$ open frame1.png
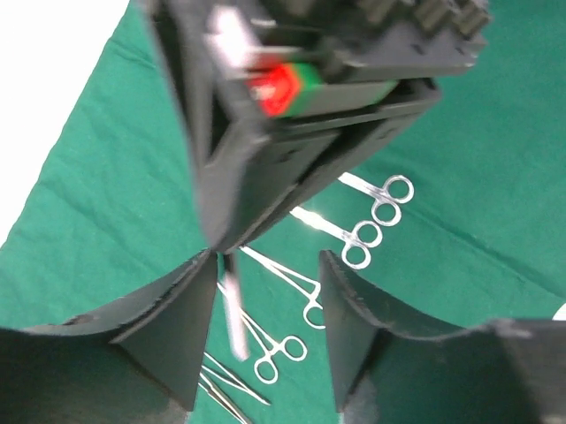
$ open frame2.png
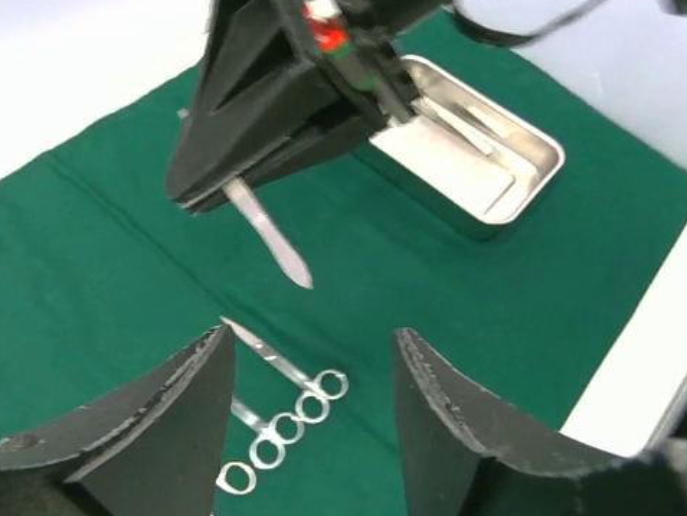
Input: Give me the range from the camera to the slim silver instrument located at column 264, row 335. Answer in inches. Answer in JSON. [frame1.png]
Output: {"estimate_in": 15.3}
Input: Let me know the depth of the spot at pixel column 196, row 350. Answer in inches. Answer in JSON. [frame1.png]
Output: {"estimate_in": 4.5}
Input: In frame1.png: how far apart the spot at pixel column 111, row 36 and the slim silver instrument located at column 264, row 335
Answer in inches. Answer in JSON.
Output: {"estimate_in": 16.4}
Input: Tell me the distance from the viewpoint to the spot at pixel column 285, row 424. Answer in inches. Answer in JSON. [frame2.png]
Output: {"estimate_in": 19.4}
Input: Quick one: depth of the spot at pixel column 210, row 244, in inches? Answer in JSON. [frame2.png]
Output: {"estimate_in": 22.9}
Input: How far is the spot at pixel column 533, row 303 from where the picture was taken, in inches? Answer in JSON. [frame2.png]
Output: {"estimate_in": 23.2}
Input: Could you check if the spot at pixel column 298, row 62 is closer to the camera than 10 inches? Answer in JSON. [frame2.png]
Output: {"estimate": true}
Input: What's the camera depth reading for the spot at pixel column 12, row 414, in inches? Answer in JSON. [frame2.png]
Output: {"estimate_in": 18.4}
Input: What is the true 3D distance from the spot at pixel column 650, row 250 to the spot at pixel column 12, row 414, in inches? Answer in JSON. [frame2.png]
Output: {"estimate_in": 26.4}
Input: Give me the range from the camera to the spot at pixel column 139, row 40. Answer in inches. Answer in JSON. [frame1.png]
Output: {"estimate_in": 17.0}
